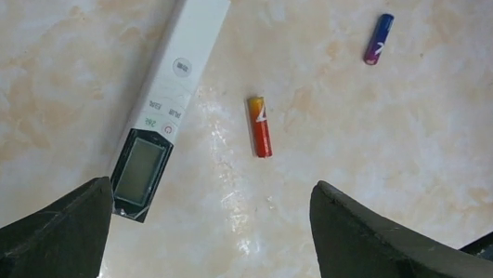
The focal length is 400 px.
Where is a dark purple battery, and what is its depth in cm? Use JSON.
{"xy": [384, 20], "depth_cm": 32.5}
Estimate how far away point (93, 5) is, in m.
0.25
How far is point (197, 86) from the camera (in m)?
0.28
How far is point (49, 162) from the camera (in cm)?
24.4
